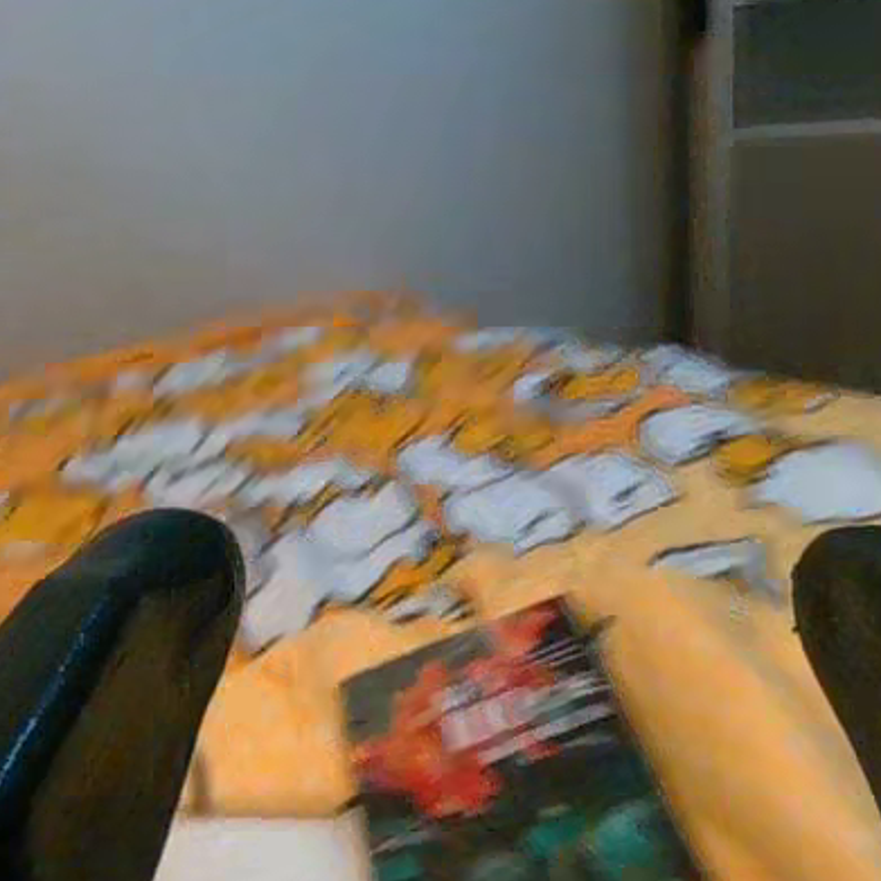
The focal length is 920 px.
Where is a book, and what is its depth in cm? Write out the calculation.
Pixel: (535, 864)
Opposite edges: (375, 875), (646, 763)
Size in the image = sqrt((646 - 375)^2 + (875 - 763)^2) = 293 px
Actual size: about 13.1 cm
Distance from the camera = focal length * actual size / size in the image = 920 * 13.1 / 293 = 41.1 cm
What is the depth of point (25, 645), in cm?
7.0
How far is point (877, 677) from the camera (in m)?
0.090
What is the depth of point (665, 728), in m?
0.412
